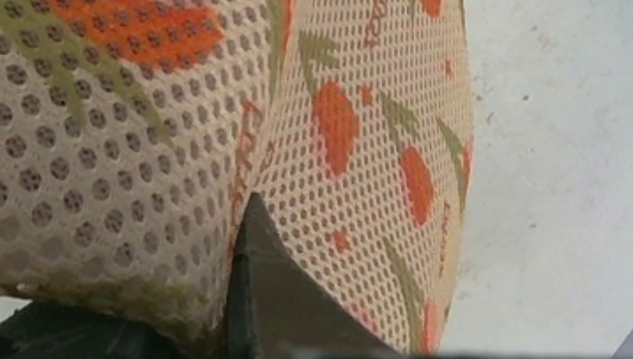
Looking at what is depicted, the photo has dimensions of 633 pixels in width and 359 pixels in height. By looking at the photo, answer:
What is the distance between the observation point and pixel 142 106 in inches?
3.89

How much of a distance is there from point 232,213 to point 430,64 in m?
0.13

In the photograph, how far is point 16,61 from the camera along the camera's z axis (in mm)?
88

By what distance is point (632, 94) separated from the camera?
552 millimetres

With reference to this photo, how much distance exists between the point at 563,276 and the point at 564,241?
3.4 centimetres

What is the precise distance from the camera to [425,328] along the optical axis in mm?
207

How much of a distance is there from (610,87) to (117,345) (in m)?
0.51

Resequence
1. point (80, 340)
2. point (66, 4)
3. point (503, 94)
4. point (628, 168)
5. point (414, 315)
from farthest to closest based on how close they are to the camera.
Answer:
point (628, 168) > point (503, 94) > point (414, 315) > point (66, 4) > point (80, 340)

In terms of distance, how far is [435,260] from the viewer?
0.729 ft

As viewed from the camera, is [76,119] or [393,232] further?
[393,232]

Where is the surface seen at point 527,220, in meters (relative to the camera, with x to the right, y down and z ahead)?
(0.144, 0.027, 0.549)

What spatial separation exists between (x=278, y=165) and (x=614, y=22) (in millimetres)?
409

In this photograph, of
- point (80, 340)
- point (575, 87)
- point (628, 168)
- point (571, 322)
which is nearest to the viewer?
point (80, 340)

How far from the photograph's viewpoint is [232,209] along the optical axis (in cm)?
11.2

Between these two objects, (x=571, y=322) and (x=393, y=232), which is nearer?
(x=393, y=232)

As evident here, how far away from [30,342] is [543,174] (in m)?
0.49

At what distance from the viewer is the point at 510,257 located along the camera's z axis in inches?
21.89

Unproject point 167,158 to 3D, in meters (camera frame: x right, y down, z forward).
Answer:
(-0.020, -0.003, 0.100)

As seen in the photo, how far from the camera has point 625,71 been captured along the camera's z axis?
1.754 ft

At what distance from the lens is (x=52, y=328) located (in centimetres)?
7.9

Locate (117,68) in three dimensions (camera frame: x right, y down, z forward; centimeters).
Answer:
(-2.6, -1.5, 9.7)

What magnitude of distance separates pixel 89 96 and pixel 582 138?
494 millimetres

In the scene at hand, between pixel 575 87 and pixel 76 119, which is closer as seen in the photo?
pixel 76 119
